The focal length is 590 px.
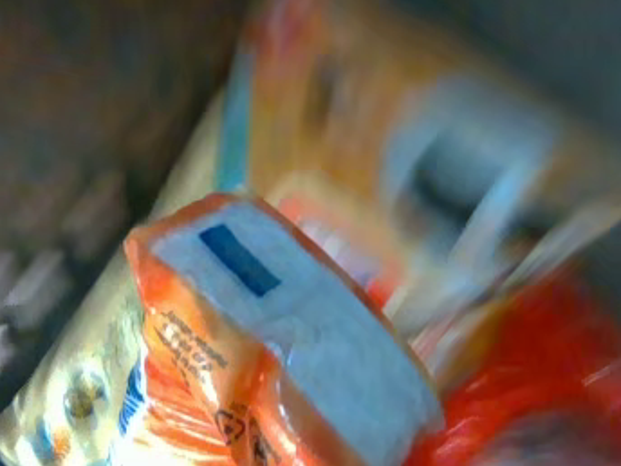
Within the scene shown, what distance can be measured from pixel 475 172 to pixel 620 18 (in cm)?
7.5

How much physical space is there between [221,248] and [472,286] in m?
0.13

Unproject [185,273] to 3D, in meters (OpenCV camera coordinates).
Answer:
(-0.016, 0.005, 0.074)

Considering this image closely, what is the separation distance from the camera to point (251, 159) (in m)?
0.20

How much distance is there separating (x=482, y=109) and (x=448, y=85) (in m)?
0.01

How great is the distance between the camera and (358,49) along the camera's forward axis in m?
0.20

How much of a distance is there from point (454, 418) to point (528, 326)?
41 mm

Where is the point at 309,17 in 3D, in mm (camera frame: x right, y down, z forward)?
(0, -71, 198)

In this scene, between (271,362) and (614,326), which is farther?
(614,326)

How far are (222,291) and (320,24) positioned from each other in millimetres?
146

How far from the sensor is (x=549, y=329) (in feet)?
0.65

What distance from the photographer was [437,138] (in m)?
0.19

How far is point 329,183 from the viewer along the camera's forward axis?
7.76 inches

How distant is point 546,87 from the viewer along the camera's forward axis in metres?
0.20

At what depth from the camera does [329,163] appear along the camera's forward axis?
197mm

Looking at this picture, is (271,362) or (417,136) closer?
(271,362)

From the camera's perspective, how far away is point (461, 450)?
0.659 ft

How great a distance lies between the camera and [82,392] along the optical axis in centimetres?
21.4

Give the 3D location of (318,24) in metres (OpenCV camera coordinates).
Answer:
(0.003, -0.069, 0.198)

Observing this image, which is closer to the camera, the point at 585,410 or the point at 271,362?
the point at 271,362
